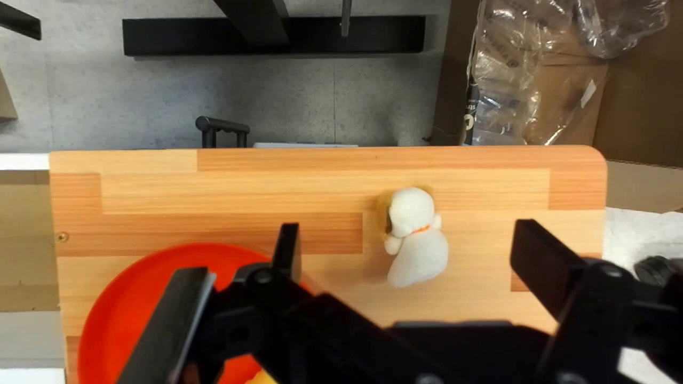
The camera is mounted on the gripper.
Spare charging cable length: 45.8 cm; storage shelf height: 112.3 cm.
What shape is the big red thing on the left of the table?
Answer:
It looks round, like a shallow circular plate or bowl.
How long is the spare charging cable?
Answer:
The spare charging cable is 45.8 cm long.
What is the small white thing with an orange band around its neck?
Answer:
It looks like a small plush animal toy.
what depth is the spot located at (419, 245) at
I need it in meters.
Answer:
The spot located at (419, 245) is at a depth of 0.247 meters.
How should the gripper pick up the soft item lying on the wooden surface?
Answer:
Close the fingers gently around its body, since it looks soft and could be squashed.
